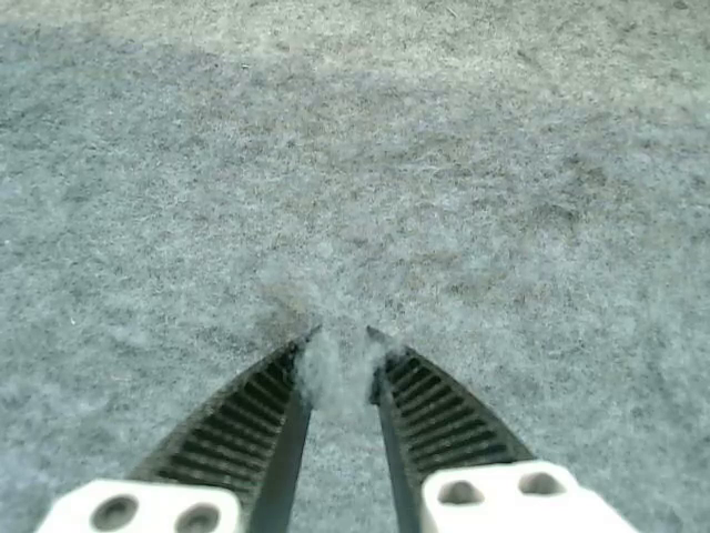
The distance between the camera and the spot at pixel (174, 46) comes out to 0.21 meters.
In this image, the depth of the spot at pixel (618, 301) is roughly 0.18 meters.
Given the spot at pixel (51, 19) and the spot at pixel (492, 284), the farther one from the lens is the spot at pixel (51, 19).
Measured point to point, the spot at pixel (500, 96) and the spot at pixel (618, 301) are 0.09 meters apart.
